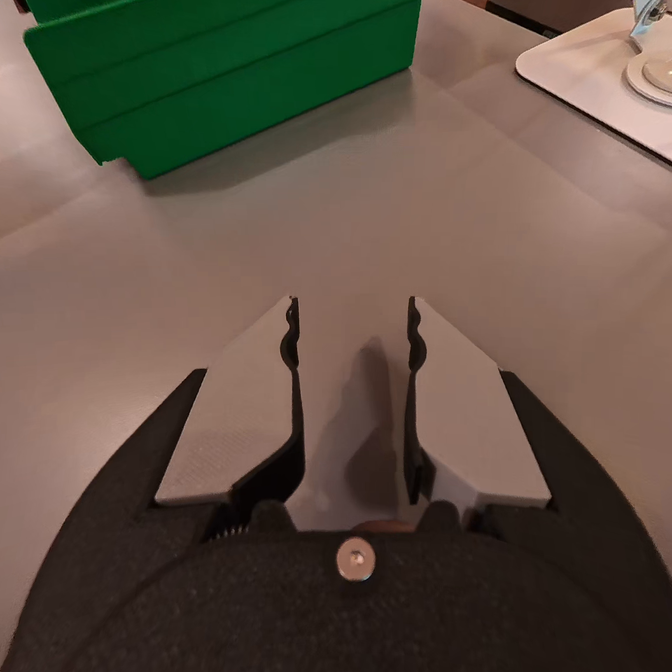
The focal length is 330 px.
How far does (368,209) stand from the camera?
0.235m

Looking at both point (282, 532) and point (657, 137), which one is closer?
point (282, 532)

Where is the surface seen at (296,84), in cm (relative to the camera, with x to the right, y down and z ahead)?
(-3.1, -20.6, 27.0)

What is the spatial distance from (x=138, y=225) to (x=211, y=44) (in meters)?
0.133

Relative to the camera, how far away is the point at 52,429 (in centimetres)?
19.1

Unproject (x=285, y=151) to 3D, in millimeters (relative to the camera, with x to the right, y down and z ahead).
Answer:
(-40, -153, 275)

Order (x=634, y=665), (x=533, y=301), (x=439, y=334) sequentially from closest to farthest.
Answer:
(x=634, y=665) → (x=439, y=334) → (x=533, y=301)

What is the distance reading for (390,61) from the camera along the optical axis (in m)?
0.292

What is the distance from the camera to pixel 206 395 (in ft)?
0.282

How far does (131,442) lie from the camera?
75 mm

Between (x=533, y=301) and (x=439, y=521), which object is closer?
(x=439, y=521)

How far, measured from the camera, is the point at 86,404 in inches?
7.68

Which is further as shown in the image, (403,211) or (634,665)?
(403,211)

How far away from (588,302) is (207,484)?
21.1cm

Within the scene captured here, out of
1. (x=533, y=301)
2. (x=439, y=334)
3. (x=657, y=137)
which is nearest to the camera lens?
(x=439, y=334)

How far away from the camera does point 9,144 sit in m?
0.328

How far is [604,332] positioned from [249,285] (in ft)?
0.689

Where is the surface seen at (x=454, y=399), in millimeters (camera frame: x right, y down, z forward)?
(30, 16, 82)

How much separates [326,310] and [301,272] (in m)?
0.034

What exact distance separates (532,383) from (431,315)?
0.090 metres

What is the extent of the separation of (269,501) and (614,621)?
0.179 ft

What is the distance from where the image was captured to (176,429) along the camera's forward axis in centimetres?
7.7

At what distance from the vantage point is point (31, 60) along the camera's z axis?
40.5cm
